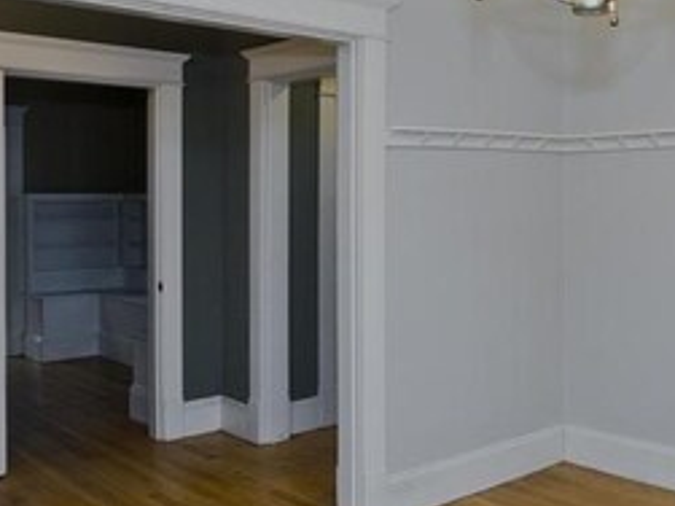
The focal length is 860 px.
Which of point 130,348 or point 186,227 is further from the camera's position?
point 130,348

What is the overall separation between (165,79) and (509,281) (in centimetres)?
239

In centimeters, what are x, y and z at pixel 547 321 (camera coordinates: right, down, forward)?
(112, 37, 448)

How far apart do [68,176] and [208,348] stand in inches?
154

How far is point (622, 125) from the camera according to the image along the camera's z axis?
4182 millimetres

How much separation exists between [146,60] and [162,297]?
53.9 inches

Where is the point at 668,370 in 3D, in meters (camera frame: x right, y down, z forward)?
(1.62, 0.58, 4.03)

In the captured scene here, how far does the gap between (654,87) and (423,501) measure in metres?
2.27

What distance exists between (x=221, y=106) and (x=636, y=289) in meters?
2.85

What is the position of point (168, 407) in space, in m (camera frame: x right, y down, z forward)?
(-0.94, 0.90, 5.48)

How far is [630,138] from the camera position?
4136 mm

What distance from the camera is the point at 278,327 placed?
521 cm

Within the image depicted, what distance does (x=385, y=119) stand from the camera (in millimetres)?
3838

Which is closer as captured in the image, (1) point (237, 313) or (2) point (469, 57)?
(2) point (469, 57)

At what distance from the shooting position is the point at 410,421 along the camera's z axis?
3998 mm

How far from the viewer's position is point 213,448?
5290 millimetres

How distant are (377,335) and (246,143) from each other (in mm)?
1949

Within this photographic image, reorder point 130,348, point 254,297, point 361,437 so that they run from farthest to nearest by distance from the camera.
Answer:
1. point 130,348
2. point 254,297
3. point 361,437

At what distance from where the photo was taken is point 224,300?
5631 millimetres

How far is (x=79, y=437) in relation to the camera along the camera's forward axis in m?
5.68

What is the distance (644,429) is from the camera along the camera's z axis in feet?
13.7

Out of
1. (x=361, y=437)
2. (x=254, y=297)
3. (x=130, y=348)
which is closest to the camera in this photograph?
(x=361, y=437)

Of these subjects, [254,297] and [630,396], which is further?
[254,297]
